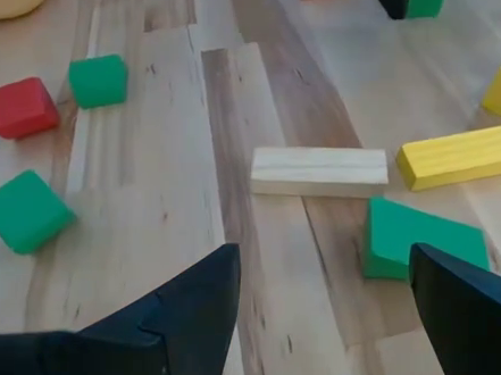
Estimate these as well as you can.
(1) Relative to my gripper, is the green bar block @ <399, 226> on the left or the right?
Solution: Going by the photo, right.
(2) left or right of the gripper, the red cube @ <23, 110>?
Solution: I'd say left.
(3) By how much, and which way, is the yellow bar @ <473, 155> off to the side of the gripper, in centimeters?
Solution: 8.5 cm to the right, approximately.
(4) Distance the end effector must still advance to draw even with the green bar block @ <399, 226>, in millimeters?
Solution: About 58 mm along the axis.
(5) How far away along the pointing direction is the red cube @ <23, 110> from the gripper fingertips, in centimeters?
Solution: Close to 13.3 cm.
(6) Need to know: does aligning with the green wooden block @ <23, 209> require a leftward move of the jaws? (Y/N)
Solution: Y.
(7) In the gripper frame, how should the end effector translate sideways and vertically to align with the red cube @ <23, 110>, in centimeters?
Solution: The gripper should go 17.7 cm to the left and 2.5 cm up.
